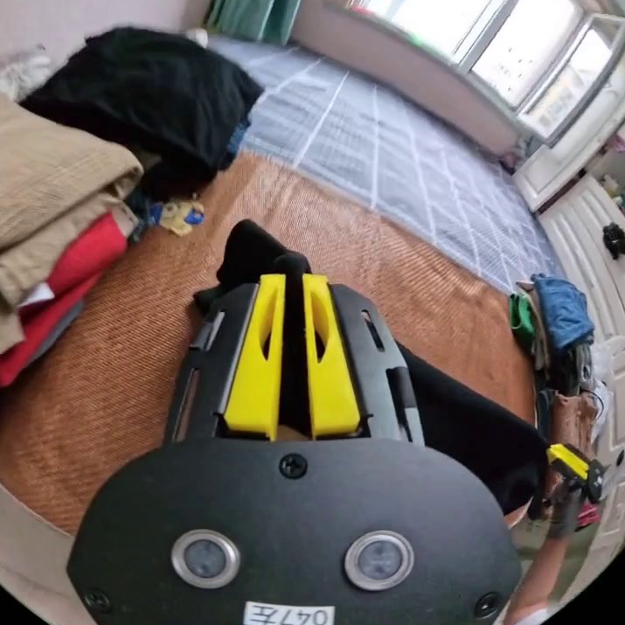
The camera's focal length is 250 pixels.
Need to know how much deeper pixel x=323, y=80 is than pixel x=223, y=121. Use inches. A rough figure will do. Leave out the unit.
27
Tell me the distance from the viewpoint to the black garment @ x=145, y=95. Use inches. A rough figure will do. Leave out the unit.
8
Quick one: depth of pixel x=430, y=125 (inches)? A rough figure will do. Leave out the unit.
56
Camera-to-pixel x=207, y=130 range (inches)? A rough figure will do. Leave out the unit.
11
